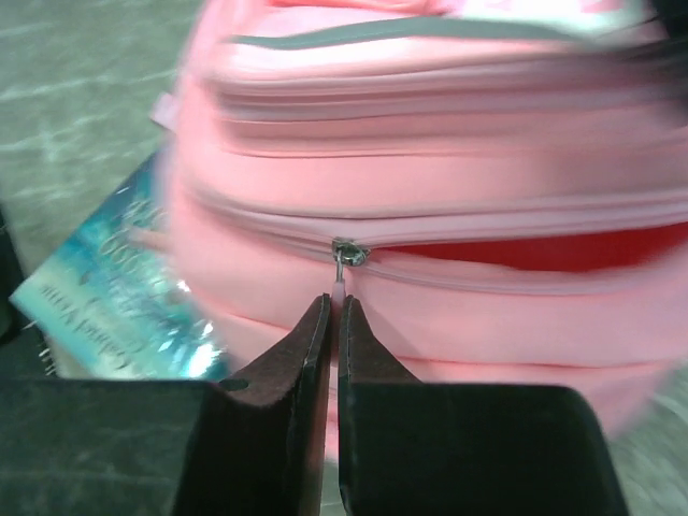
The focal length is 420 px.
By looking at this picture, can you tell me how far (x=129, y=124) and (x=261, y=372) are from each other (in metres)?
0.360

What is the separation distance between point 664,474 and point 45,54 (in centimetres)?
60.1

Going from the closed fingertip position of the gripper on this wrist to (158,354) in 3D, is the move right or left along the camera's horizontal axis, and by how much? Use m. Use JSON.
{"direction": "left", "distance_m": 0.121}

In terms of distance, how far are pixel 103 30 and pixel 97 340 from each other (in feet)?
1.008

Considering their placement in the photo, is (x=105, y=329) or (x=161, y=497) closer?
(x=161, y=497)

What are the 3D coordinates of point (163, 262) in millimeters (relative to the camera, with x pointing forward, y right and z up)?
(296, -132, -5)

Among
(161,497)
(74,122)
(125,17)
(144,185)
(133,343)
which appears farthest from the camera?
(125,17)

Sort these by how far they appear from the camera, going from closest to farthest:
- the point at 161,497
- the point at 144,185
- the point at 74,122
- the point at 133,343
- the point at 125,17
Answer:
the point at 161,497 → the point at 133,343 → the point at 144,185 → the point at 74,122 → the point at 125,17

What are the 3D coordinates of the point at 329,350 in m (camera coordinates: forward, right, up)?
(0.107, -0.006, -0.024)

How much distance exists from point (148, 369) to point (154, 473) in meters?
0.275

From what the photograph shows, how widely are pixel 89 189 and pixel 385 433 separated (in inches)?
15.28

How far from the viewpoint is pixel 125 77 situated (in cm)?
38.2

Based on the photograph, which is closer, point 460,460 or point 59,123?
point 460,460

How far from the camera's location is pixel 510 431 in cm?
3.2

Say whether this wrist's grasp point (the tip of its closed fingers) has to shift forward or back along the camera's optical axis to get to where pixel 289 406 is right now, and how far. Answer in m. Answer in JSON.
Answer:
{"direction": "back", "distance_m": 0.091}

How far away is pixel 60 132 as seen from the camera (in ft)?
1.196

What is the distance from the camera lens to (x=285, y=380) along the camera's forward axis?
0.256ft

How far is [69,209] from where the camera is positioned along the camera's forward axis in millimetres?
340

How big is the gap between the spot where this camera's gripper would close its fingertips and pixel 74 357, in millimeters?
244

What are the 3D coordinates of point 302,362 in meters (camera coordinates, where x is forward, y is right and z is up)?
(0.088, -0.010, -0.022)

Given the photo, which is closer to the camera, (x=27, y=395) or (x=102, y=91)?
(x=27, y=395)

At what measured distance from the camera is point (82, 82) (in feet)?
1.254

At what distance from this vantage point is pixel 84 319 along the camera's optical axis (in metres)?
0.283

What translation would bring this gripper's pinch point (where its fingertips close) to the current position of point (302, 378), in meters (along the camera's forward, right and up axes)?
(-0.070, -0.004, -0.005)

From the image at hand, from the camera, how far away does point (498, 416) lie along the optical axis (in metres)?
0.032

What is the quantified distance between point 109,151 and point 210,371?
0.716ft

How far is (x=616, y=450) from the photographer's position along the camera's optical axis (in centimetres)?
26.8
